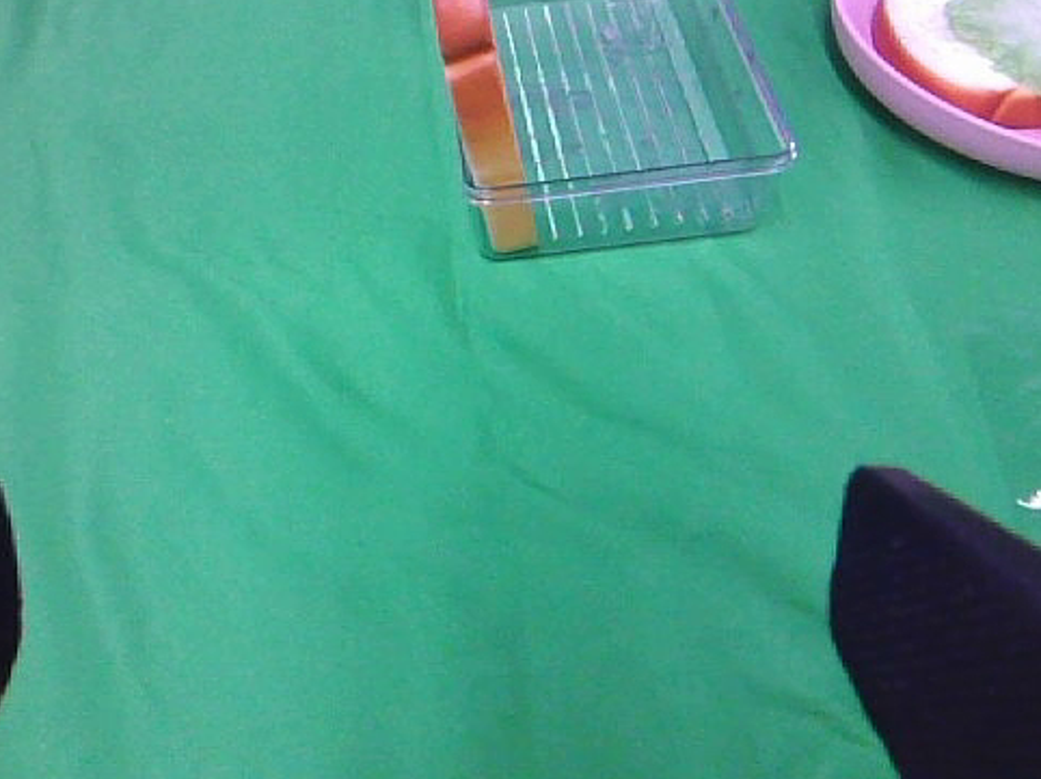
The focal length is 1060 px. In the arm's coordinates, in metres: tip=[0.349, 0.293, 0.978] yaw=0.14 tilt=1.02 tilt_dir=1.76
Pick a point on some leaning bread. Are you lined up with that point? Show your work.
Leaning bread: at (461, 37)
Going straight down, the gripper lands: below the image
Error right in the image ≈ 0.006 m
Error up in the image ≈ 0.247 m
Image right, in the arm's axes = (cos(yaw), sin(yaw)) = (cos(0.14), sin(0.14)) = (0.990, 0.140)
Image up, in the arm's axes = (-sin(yaw), cos(yaw)) = (-0.140, 0.990)
Move = error right · image right + error up · image up = 0.006 · (0.990, 0.140) + 0.247 · (-0.140, 0.990) = (-0.029, 0.245) m
Goal = tip + move = (0.349, 0.293) + (-0.029, 0.245) = (0.320, 0.538) m
Distance to move = √((-0.029)² + 0.245²) = 0.247 m
Lined up (within 0.02 m)? 0.247 ≥ 0.02, so no
